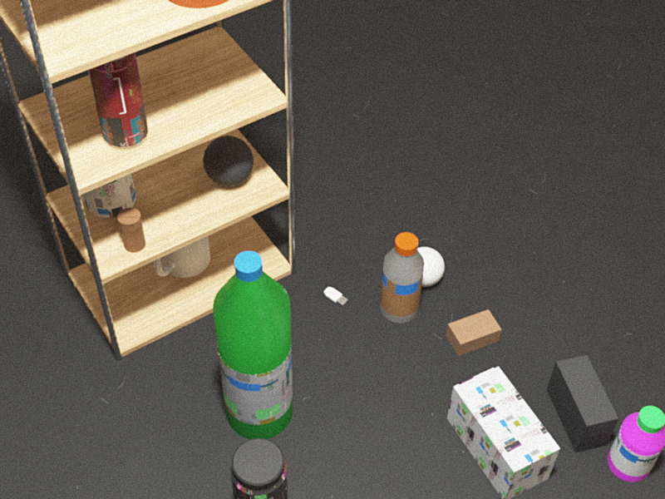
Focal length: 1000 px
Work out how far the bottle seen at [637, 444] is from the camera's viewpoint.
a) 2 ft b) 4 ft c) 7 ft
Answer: b
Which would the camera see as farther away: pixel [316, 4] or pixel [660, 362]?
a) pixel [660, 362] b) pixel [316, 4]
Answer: b
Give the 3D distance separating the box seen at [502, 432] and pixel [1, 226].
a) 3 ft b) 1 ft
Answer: a
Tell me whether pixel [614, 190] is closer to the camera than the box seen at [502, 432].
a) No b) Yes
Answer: a
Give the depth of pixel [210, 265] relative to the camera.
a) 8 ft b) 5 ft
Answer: b
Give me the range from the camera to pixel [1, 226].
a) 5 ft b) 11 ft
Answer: a
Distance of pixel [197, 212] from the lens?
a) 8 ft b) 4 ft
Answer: b
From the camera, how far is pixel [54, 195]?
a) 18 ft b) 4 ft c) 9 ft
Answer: b
